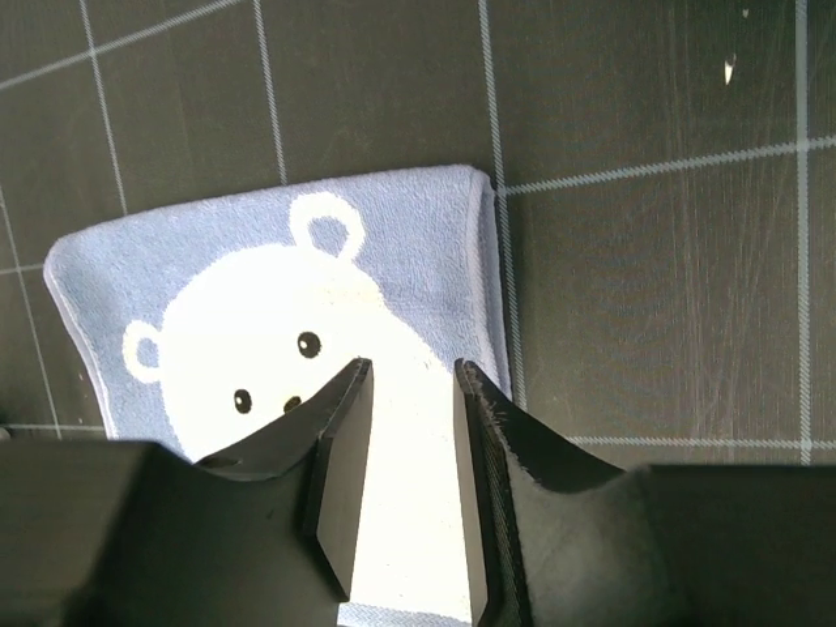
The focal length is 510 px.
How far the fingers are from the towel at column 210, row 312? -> approx 16.0 centimetres
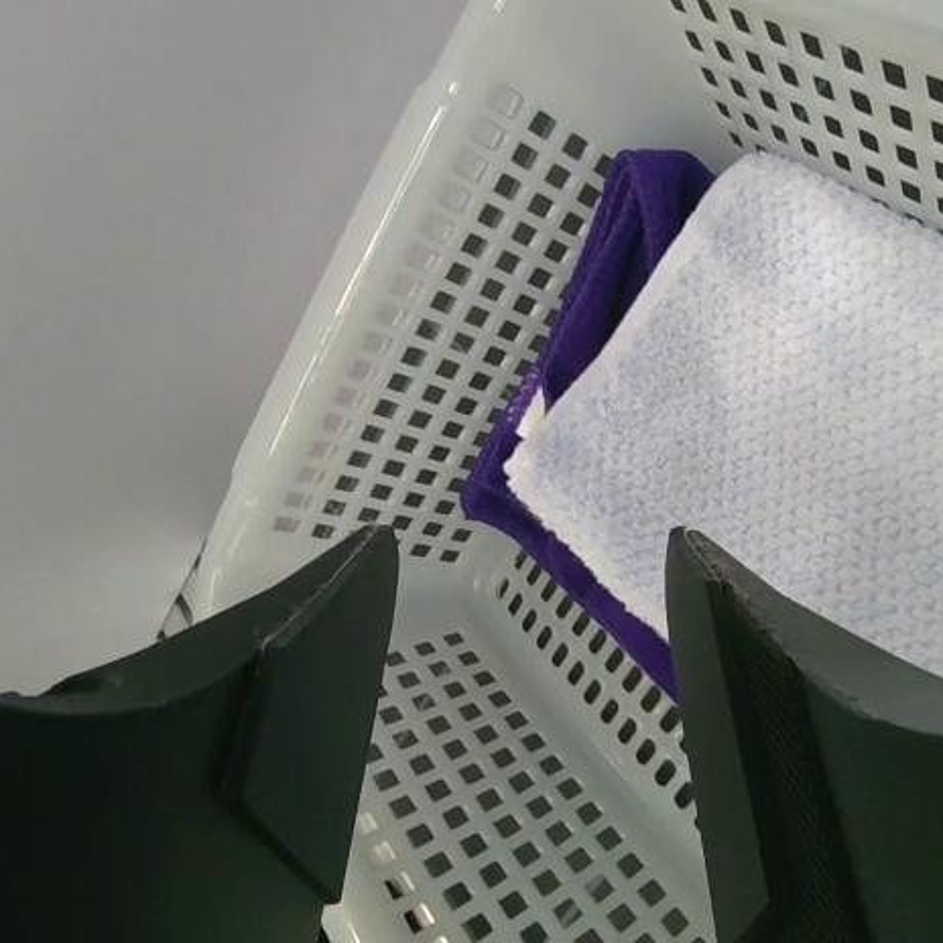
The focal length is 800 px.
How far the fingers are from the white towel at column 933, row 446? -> approx 11.3 centimetres
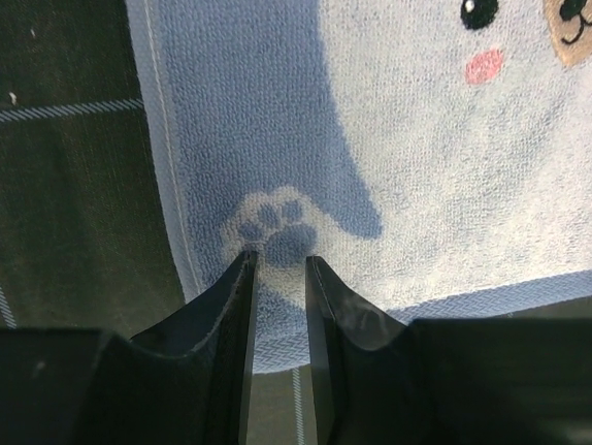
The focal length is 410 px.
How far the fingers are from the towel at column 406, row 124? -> approx 6.8 centimetres
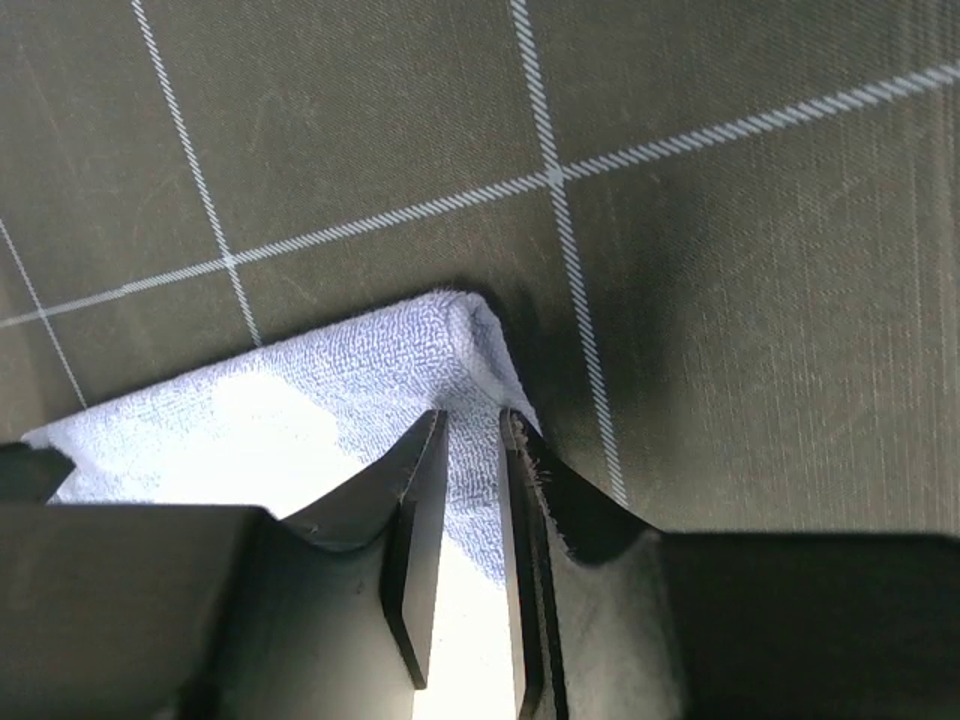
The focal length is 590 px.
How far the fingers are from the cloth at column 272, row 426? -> approx 7.3 centimetres
